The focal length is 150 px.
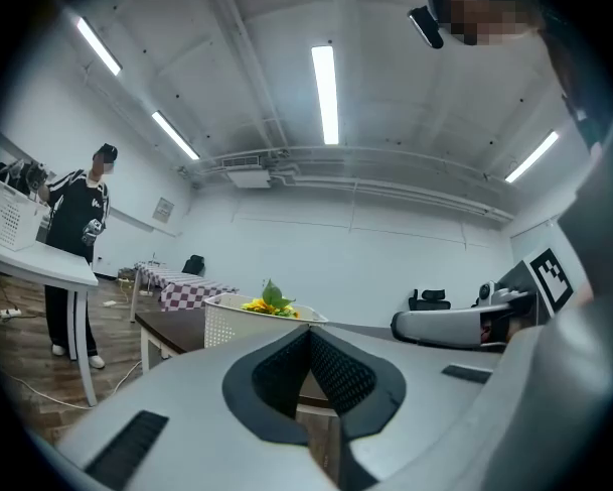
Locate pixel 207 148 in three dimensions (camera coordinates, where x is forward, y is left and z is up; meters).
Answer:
(2.716, 2.197, 2.143)

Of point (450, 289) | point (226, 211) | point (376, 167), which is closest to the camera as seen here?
point (450, 289)

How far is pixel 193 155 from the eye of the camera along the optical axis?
86.47 inches

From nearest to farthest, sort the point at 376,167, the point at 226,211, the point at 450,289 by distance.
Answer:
the point at 450,289
the point at 376,167
the point at 226,211

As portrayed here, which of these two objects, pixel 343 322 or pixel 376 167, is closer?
pixel 343 322

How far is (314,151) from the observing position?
2620mm

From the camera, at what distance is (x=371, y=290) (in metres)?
2.273

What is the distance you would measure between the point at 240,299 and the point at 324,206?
8.443ft

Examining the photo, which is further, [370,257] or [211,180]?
[211,180]

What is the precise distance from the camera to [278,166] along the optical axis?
264.9 centimetres

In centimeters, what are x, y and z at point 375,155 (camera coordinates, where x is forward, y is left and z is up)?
(248.8, -130.8, 170.9)

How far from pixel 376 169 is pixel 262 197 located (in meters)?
2.463

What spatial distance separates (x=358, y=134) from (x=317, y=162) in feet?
3.069

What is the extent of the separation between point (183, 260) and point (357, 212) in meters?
4.054

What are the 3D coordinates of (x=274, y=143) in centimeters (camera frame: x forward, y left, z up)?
(256.7, 62.3, 194.3)

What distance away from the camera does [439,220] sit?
7.724 ft

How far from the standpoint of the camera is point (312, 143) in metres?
2.546

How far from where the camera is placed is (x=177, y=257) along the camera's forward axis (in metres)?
3.175

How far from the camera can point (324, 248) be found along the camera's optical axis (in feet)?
8.594

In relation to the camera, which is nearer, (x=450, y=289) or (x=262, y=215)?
(x=450, y=289)

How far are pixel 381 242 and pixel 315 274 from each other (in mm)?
1279

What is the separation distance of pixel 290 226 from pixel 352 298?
1.706 metres

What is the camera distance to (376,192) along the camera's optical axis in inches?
93.58
